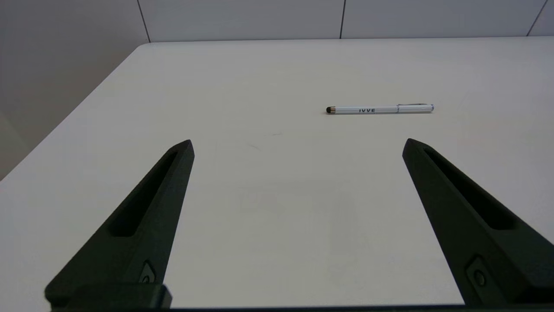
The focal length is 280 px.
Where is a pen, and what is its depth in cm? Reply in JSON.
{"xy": [403, 107], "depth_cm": 36.4}
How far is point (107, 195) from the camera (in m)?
0.26
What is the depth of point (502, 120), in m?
0.35
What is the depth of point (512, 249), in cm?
6.8
